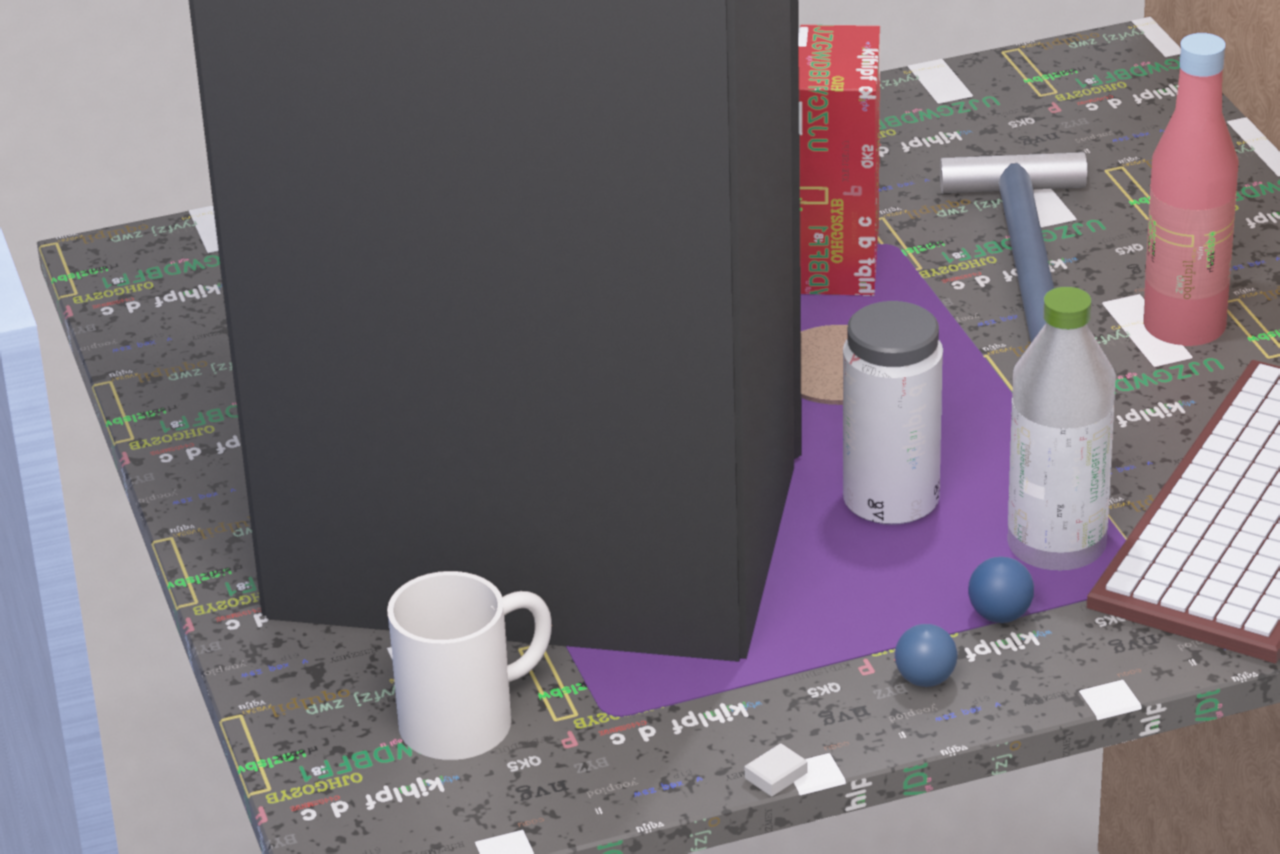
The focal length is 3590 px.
Of the point at (10, 154) and the box at (839, 158), the one farther from the camera is the point at (10, 154).
Out of the bottle at (1192, 206) and the point at (27, 29), the one further from the camera is the point at (27, 29).
Measured from the camera, the point at (747, 474) is 2.24 meters away.
The ball at (1001, 589) is at a depth of 2.30 meters.
Along the camera's viewing axis, the point at (847, 397) is 2.38 meters out.
The picture puts the point at (1204, 591) at a depth of 2.33 meters.
Seen from the camera, the point at (535, 585) lies at a depth of 2.30 meters.
